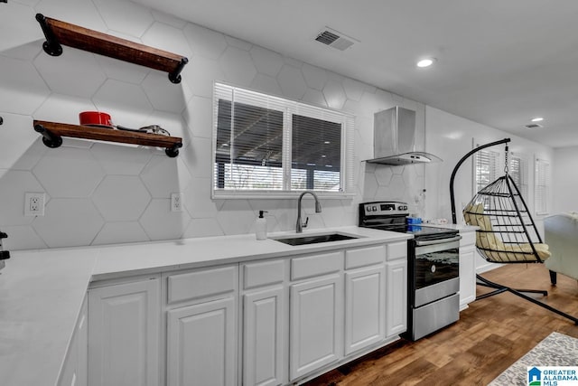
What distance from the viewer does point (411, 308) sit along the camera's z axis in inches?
96.0

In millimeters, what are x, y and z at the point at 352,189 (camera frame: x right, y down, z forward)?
(664, -38, 2939)

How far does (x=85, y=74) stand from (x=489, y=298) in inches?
182

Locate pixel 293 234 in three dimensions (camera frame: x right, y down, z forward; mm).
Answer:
(42, 350, 2373)

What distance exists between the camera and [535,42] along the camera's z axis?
2.22 m

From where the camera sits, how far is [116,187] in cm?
177

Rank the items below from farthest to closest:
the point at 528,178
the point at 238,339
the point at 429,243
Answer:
1. the point at 528,178
2. the point at 429,243
3. the point at 238,339

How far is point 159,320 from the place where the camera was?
1363mm

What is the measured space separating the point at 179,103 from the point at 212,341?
1.54m

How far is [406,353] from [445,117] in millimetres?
3238

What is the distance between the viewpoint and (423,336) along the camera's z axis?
8.18ft

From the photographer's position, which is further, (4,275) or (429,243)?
(429,243)

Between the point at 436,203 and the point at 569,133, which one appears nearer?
the point at 436,203

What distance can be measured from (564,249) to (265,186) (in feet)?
13.6

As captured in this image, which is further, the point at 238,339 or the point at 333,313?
the point at 333,313

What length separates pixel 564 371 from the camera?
1.96 feet

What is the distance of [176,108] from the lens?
197cm

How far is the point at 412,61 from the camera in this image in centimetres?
259

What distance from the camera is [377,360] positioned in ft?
7.12

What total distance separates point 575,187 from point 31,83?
9207 mm

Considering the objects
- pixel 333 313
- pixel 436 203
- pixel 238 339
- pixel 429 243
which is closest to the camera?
pixel 238 339

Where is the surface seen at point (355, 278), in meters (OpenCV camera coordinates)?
(0.49, 0.64, 2.09)

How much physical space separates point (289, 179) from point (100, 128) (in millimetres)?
1438
